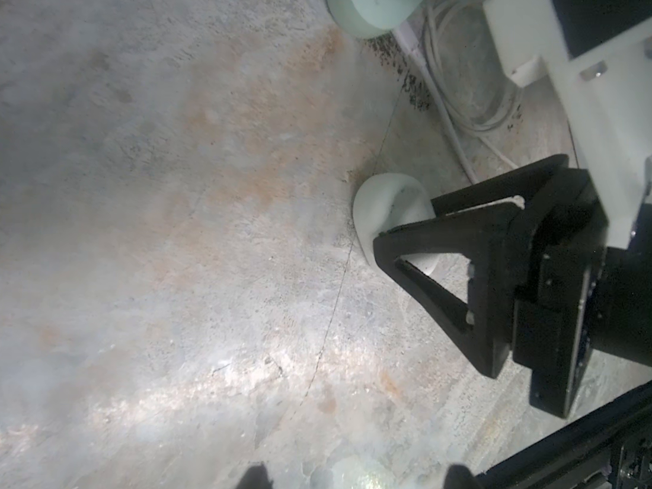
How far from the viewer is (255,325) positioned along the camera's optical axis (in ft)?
0.687

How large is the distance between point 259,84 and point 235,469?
0.610 feet

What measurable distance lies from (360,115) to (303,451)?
18.3 cm

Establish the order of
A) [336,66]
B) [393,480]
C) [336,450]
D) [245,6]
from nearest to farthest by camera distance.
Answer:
[245,6] < [336,66] < [336,450] < [393,480]

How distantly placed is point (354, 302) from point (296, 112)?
4.08 inches

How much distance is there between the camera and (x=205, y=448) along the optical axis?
20.7 cm

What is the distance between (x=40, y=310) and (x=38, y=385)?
3.0cm

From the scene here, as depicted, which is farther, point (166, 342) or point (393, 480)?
point (393, 480)

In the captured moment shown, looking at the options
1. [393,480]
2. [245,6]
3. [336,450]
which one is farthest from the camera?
[393,480]

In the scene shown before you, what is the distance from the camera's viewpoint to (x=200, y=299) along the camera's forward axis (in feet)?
0.643

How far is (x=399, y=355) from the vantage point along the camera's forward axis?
25.5cm

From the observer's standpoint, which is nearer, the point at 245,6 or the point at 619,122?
the point at 619,122

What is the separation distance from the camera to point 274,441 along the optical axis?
22.3cm

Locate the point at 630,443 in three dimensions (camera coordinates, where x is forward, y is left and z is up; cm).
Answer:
(39.1, -32.1, -19.5)

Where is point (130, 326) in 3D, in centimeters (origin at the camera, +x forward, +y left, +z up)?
(18.4, 8.6, -3.4)

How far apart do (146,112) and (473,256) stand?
14.6 centimetres

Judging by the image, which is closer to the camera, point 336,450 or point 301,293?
point 301,293

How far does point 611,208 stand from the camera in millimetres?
135

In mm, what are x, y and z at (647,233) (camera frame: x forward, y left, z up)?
(136, -117, 4)

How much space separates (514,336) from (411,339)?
0.120 m

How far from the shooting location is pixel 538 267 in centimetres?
14.0

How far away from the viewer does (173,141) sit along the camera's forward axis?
18.2 cm

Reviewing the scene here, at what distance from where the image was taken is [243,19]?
0.188 metres
